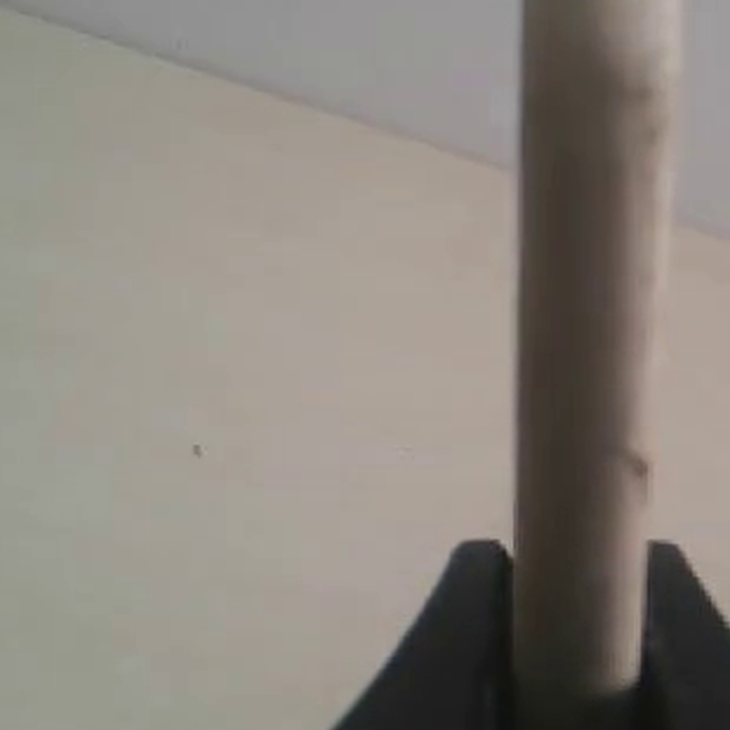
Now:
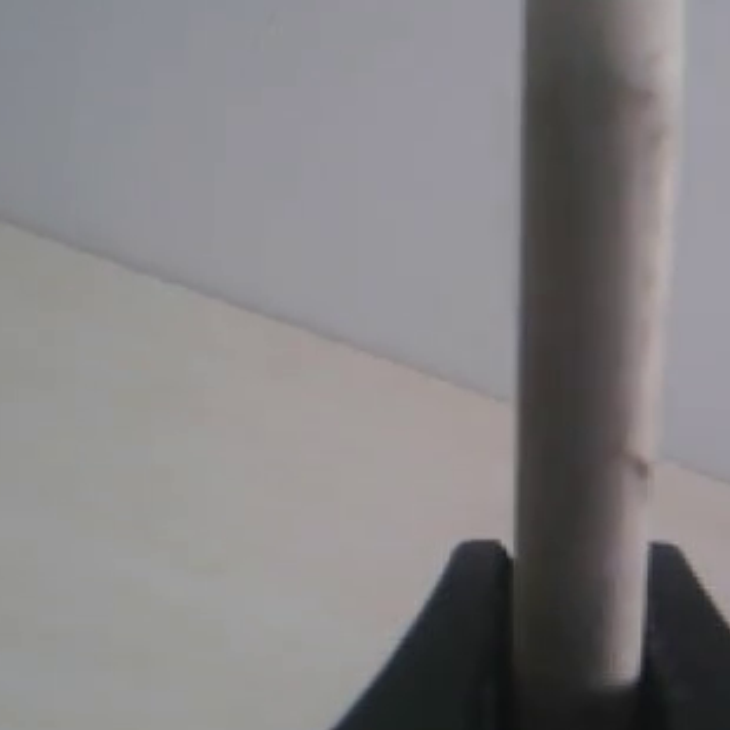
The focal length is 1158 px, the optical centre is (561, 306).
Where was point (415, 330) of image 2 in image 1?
[379, 84]
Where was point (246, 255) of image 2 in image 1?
[193, 9]
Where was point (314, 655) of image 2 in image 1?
[275, 353]
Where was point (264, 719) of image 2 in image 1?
[222, 401]
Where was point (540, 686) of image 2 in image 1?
on the gripper
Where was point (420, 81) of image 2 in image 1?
out of view
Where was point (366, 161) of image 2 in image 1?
out of view
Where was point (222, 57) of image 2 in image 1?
out of view
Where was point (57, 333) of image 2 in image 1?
out of view
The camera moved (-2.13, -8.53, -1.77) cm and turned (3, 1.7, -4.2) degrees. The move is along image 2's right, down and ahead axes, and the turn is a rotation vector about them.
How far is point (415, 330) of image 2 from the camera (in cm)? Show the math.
Same point in image 1: (379, 84)
Lens distortion: small
With the camera's turn undone = (379, 84) rotated by (-3, -1.7, 4.2) degrees = (360, 131)
Parallax in y = 131 - 330 = -199 px
Pixels from centre = 131 - 306 = -175 px
Depth = (focal length * move down - pixels from centre * move ahead) / parallax = (1158 * (-8.53) - (-175) * (-1.77)) / (-199) = (-9877.74 - 309.75) / (-199) = -10187.49 / (-199) = 51.2 cm
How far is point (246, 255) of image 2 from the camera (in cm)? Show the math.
Same point in image 1: (193, 9)
Lens distortion: small
With the camera's turn undone = (193, 9) rotated by (-3, -1.7, 4.2) degrees = (180, 43)
Parallax in y = 43 - 255 = -212 px
Pixels from centre = 43 - 306 = -263 px
Depth = (focal length * move down - pixels from centre * move ahead) / parallax = (1158 * (-8.53) - (-263) * (-1.77)) / (-212) = (-9877.74 - 465.51) / (-212) = -10343.25 / (-212) = 48.8 cm
